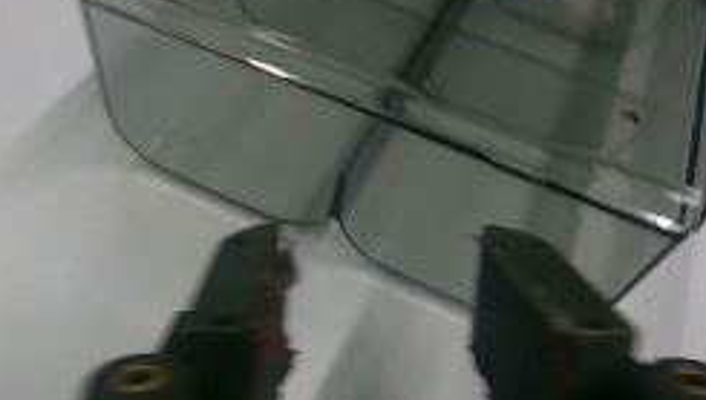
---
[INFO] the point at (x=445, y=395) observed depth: 13.0 cm
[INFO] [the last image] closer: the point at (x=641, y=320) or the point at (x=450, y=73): The point at (x=641, y=320)
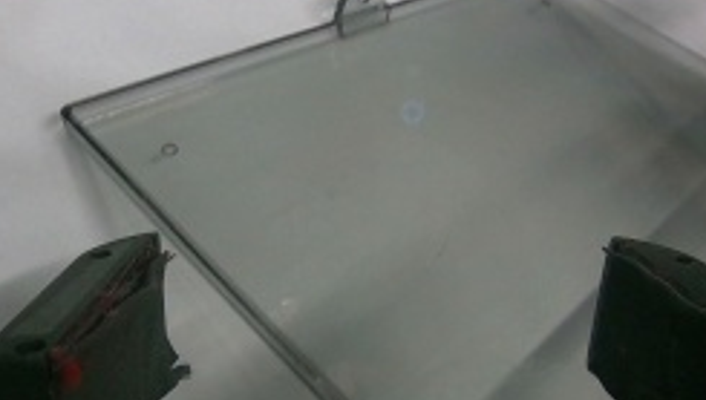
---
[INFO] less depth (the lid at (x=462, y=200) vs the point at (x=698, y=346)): The point at (x=698, y=346)
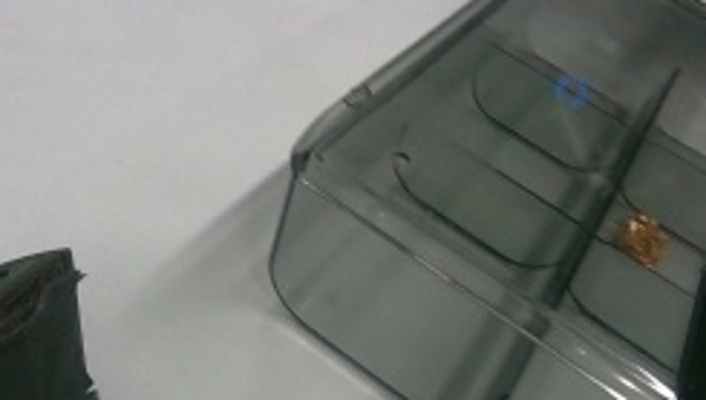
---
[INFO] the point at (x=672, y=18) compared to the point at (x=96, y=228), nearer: The point at (x=96, y=228)
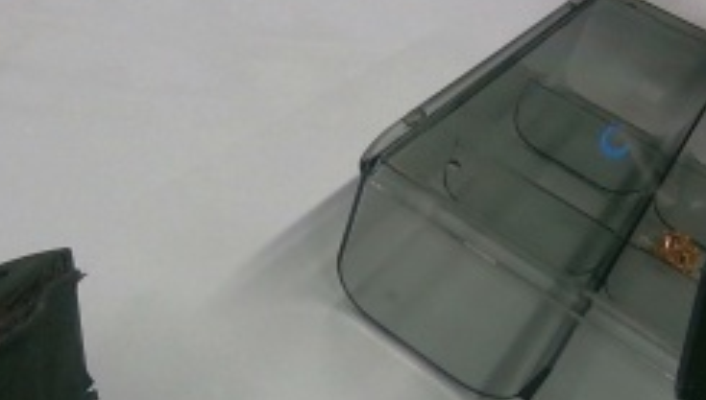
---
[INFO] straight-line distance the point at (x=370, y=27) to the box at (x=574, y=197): 12.9 cm
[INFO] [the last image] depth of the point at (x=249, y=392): 15.1 cm
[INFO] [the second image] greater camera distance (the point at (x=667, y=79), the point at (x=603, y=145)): The point at (x=667, y=79)
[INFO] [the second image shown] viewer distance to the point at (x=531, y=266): 16.8 cm
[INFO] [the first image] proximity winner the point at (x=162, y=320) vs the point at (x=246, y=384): The point at (x=246, y=384)
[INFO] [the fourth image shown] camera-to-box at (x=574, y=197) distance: 24.2 cm
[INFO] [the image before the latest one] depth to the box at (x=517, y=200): 20.8 cm
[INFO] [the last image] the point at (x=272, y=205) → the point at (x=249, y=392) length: 6.9 cm
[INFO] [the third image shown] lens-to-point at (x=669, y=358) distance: 18.0 cm
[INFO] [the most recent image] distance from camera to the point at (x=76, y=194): 18.6 cm
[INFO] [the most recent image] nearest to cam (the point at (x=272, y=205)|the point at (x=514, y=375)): The point at (x=514, y=375)
